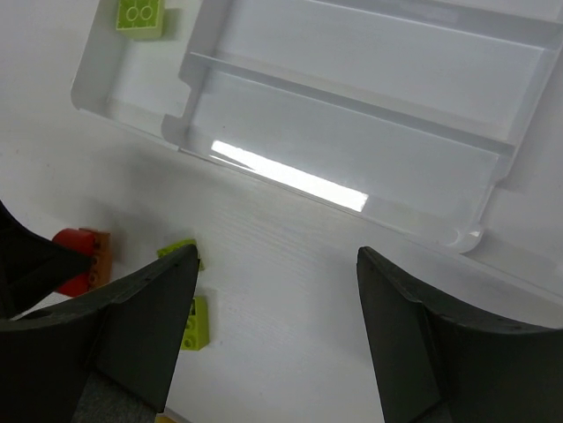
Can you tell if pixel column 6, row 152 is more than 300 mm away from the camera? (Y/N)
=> Y
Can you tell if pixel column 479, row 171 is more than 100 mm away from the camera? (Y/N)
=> Y
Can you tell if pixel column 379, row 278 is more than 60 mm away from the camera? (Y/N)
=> Y
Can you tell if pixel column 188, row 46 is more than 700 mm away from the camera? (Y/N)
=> N
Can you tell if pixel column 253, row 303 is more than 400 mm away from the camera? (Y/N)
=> N
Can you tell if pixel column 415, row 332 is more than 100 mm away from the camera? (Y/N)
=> N
